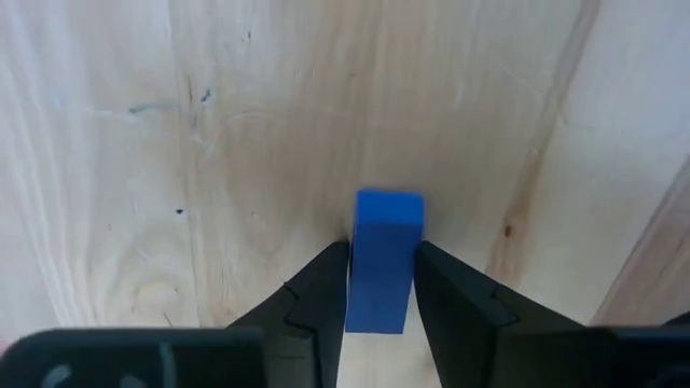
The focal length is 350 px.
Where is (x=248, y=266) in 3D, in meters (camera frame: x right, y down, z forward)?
(-0.030, 0.021, 0.104)

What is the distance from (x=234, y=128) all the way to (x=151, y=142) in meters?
0.02

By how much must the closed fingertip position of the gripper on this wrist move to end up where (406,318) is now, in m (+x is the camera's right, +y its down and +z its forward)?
(0.009, 0.021, 0.005)

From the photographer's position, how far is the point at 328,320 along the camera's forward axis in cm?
7.2

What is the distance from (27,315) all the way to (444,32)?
14.9 centimetres

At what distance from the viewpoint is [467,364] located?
2.71 inches

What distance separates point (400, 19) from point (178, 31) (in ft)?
0.16

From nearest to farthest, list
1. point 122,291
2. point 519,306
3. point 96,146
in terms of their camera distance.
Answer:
1. point 519,306
2. point 96,146
3. point 122,291

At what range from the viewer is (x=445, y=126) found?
87 millimetres

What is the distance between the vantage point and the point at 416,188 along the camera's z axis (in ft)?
0.31

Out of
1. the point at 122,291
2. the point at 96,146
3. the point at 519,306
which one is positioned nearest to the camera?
the point at 519,306

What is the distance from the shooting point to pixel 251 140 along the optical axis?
0.09m

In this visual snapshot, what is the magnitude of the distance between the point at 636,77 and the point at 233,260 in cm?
11.6

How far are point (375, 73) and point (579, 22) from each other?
0.05 metres

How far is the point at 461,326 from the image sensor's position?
0.07 metres

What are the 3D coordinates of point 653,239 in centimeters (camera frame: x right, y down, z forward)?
(9.2, 1.3, 10.4)

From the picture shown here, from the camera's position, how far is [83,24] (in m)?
0.07

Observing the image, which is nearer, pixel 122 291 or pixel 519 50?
pixel 519 50

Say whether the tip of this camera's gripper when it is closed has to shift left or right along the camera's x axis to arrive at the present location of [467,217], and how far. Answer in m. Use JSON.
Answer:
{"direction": "right", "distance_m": 0.024}

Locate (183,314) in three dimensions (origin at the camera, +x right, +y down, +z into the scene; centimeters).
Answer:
(-5.3, 3.8, 11.2)

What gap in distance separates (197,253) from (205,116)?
4.1cm

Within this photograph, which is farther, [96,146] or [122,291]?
[122,291]

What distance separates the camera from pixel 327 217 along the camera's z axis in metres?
0.10

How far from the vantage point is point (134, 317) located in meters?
0.11

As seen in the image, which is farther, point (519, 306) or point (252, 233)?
point (252, 233)

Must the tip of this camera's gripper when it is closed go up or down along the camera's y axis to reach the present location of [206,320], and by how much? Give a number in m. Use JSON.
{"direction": "down", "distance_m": 0.021}

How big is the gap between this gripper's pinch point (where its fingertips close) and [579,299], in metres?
0.07
